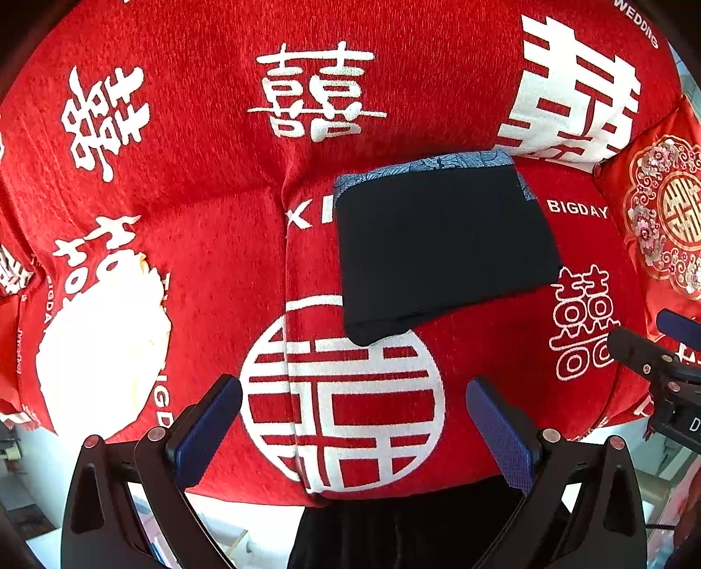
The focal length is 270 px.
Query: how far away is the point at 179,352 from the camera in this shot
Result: 34.0 cm
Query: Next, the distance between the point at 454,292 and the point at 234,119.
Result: 36.3 cm
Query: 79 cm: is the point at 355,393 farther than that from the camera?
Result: No
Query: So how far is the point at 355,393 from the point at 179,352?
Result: 26.6 cm
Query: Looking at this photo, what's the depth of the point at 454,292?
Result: 28.0 cm
